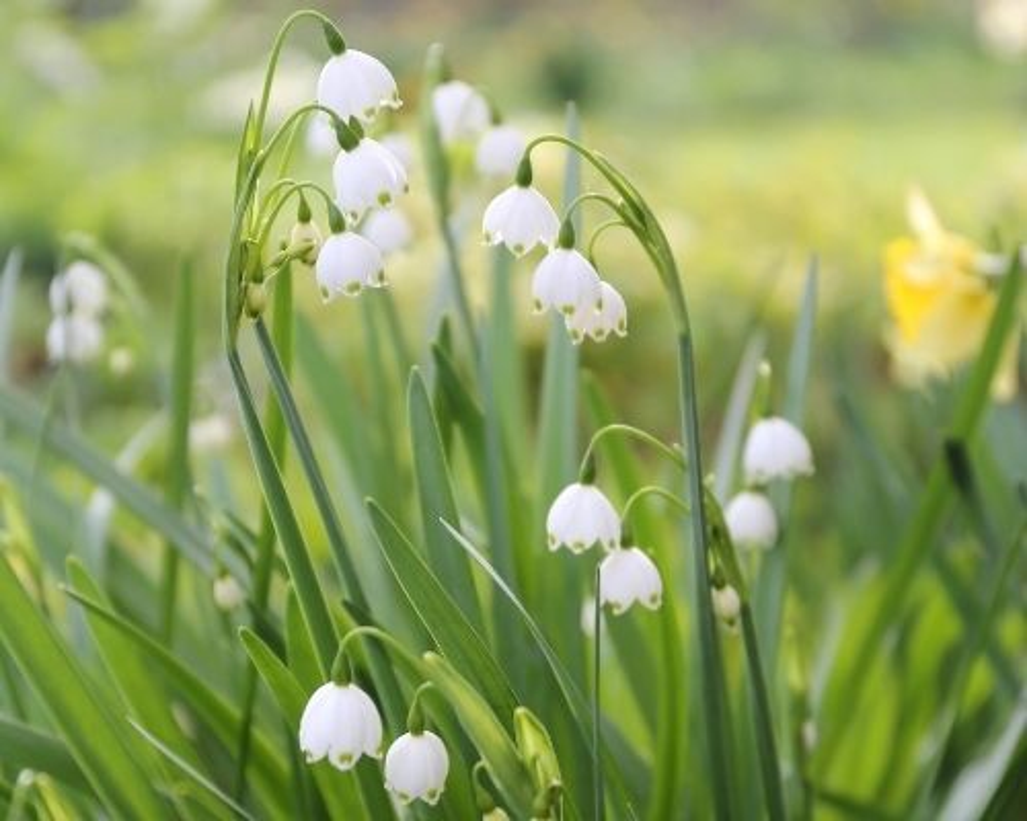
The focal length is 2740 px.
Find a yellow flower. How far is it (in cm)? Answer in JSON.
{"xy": [939, 302], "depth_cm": 100.9}
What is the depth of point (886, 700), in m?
1.007
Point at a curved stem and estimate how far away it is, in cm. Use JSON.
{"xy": [637, 436], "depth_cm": 69.5}
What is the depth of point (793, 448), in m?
0.787
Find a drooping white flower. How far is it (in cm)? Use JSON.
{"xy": [339, 725], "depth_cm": 65.6}
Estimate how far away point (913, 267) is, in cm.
101.3
